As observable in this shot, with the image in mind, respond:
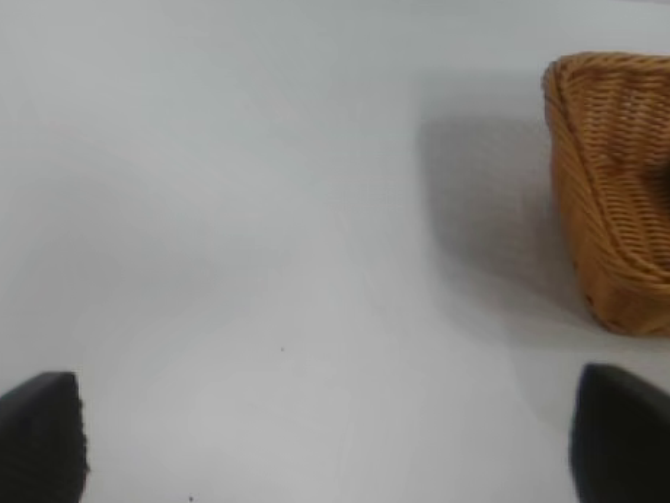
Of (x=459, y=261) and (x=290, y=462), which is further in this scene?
(x=459, y=261)

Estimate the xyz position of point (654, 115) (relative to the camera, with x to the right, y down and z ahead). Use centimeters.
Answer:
(21.8, -9.2, 51.7)

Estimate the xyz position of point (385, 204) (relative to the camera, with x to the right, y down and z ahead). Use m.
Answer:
(0.034, -0.032, 0.511)

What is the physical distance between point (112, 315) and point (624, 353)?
0.301 meters

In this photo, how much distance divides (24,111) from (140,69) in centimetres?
9.2

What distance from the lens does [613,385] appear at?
0.358 feet

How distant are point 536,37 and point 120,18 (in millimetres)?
352

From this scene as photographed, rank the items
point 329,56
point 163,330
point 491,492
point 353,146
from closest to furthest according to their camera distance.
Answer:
point 491,492 → point 163,330 → point 353,146 → point 329,56

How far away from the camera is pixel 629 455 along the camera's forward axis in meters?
0.098

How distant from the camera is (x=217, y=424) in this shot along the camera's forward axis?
15.59 inches

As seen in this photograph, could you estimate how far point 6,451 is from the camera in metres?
0.093

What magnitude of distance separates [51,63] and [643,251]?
0.444 m

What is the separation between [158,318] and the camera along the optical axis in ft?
1.431

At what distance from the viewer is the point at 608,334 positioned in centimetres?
45.5

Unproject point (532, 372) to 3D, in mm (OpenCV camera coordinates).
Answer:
(114, 70, 434)

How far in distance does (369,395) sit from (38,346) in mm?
185

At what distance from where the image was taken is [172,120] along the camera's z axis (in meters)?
0.547

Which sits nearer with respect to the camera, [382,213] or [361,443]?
[361,443]

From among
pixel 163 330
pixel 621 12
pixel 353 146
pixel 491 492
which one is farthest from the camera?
pixel 621 12

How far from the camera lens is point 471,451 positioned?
39.9 cm

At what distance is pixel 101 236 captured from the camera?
1.546 ft

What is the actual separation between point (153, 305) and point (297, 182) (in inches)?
5.34

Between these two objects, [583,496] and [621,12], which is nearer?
[583,496]
